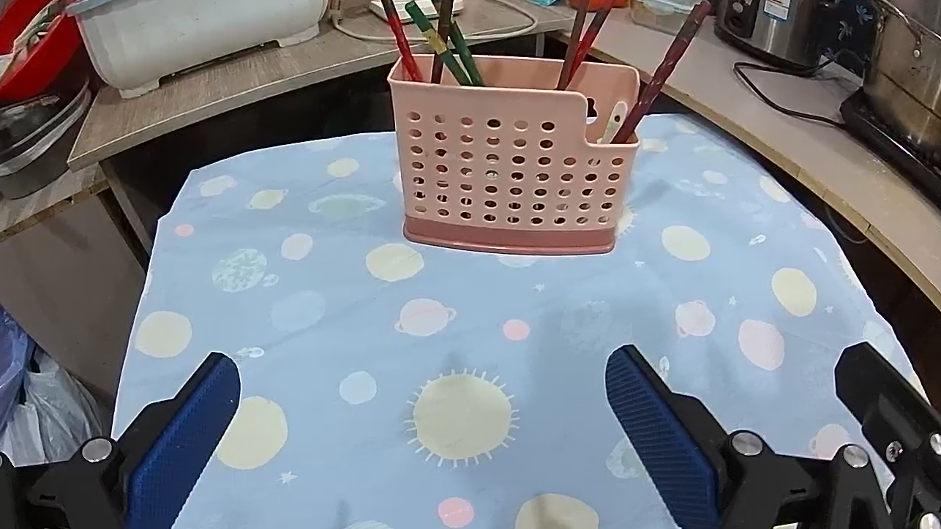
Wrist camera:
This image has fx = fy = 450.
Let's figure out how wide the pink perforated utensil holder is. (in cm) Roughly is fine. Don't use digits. Eighteen centimetres
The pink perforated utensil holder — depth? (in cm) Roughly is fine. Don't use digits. Thirty-three centimetres
